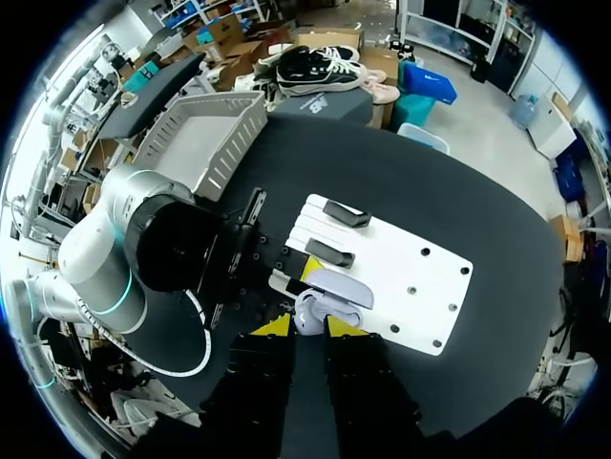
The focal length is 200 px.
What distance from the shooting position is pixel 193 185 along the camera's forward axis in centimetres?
38.1

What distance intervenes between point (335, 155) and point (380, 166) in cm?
8.2

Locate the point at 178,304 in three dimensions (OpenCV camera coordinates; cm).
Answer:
(-26.2, 12.8, 32.4)

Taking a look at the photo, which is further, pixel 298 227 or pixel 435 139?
pixel 435 139

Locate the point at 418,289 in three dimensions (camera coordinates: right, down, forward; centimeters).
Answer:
(16.0, 7.2, 25.9)

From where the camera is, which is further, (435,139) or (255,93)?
(435,139)

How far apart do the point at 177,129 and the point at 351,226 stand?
22.62 inches

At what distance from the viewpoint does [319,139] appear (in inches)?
13.82

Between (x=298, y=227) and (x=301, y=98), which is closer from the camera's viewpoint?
(x=298, y=227)

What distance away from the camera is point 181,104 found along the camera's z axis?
1.313ft

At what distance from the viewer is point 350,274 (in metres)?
0.281

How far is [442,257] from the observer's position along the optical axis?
262mm

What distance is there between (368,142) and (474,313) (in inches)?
14.15

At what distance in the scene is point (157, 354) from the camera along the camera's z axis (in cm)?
30.8

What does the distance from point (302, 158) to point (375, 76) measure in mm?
683

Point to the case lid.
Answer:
(341, 287)

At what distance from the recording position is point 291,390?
0.263 metres

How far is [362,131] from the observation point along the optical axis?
0.341 meters
